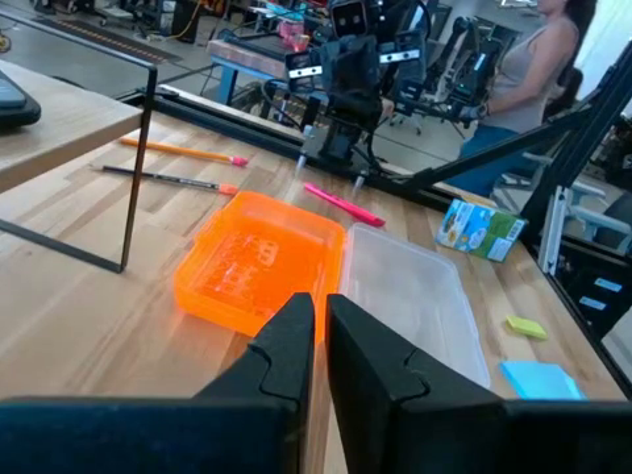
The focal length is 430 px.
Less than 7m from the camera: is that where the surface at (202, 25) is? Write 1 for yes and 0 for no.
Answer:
1
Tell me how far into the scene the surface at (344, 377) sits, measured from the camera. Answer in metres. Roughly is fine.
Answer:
0.08m
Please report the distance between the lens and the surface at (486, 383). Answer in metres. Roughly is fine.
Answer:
0.35m
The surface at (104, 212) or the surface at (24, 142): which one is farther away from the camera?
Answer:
the surface at (104, 212)
